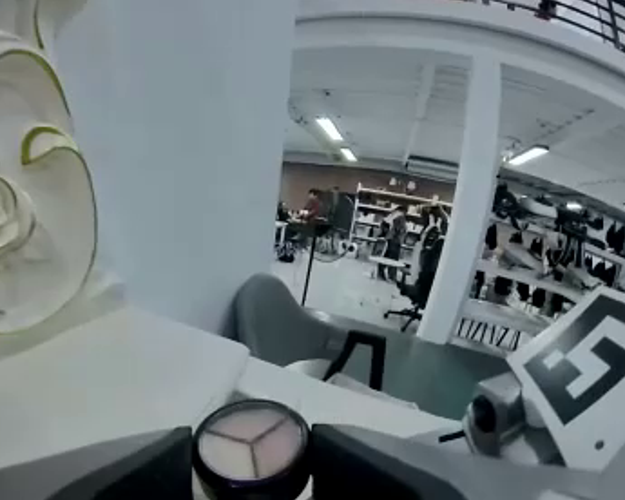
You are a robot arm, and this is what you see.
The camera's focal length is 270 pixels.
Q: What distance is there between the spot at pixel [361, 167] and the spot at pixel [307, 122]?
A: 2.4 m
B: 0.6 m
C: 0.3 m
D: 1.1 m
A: D
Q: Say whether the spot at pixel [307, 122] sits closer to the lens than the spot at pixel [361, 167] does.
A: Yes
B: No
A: A
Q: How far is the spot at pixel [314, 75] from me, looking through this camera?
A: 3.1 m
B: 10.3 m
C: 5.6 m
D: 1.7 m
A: A
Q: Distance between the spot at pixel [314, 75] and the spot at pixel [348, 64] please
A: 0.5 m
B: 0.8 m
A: A
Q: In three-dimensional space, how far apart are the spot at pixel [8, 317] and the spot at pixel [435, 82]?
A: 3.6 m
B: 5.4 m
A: A
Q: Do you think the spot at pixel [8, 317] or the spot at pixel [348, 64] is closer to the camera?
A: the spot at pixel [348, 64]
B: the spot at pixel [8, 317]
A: B
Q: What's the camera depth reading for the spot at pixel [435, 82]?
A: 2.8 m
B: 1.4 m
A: A
